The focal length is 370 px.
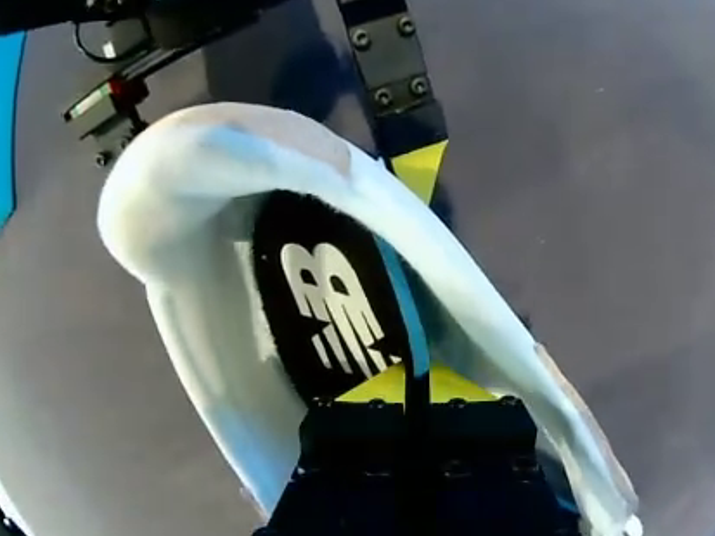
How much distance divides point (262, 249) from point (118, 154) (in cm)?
6.7

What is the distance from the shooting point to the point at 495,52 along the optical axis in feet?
0.52

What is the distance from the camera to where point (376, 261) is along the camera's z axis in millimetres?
113

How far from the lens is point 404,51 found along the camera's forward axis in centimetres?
9.7

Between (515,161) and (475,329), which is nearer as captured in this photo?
(475,329)

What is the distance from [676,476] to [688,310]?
0.417ft

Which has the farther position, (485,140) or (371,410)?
(485,140)

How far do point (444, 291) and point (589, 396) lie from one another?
141 mm

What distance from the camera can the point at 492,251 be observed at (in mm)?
162

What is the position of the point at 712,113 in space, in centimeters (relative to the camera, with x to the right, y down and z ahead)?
(23.7, -9.9, 14.2)

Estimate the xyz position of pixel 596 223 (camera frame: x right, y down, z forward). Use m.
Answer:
(0.120, -0.020, 0.156)

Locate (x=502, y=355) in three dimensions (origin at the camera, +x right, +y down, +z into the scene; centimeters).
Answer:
(3.6, 2.3, 8.6)

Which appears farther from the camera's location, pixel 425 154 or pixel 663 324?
pixel 663 324

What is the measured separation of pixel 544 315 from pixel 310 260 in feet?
0.38

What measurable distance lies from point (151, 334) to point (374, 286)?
0.14 m

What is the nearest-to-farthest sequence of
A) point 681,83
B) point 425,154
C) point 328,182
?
point 328,182
point 425,154
point 681,83

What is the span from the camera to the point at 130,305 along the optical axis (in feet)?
0.60

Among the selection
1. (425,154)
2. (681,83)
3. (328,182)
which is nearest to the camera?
(328,182)

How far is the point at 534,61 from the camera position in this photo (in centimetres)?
15.7

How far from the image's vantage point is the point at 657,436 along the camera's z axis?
0.499 ft

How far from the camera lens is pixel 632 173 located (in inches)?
5.99

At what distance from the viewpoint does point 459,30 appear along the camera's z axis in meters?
0.16

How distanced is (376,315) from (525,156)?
0.363ft
